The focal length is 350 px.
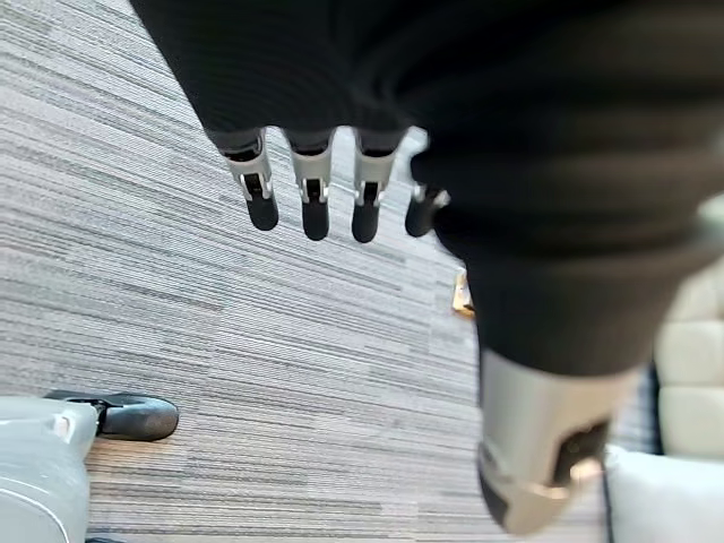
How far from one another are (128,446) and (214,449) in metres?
0.117

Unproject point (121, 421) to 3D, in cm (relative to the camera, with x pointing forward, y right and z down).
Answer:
(48.3, -33.6, 17.5)

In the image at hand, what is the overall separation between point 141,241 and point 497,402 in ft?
2.061

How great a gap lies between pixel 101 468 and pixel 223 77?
617 millimetres

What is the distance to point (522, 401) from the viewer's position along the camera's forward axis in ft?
0.229

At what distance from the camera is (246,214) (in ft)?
2.110

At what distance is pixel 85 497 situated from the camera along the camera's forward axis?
0.232m

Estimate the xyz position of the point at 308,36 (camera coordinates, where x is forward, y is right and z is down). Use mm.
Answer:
(61, -11, -44)

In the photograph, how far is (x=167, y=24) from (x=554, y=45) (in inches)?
2.56

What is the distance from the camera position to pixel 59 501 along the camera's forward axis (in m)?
0.196

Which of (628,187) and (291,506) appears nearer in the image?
(628,187)

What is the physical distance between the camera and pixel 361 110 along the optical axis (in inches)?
3.20

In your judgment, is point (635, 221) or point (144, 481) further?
point (144, 481)

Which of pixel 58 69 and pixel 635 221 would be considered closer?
pixel 635 221

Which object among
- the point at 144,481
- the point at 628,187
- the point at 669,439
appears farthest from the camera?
the point at 669,439

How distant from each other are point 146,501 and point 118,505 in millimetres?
35

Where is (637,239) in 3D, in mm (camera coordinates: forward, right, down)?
(53, 40, -8)

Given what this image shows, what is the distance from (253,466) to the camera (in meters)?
0.588

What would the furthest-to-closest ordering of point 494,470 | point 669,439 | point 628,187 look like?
point 669,439 → point 494,470 → point 628,187

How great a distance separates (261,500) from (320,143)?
2.044 ft

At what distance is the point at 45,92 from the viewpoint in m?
0.528

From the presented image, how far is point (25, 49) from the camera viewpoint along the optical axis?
0.522m

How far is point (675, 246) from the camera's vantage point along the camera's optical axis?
0.053 m
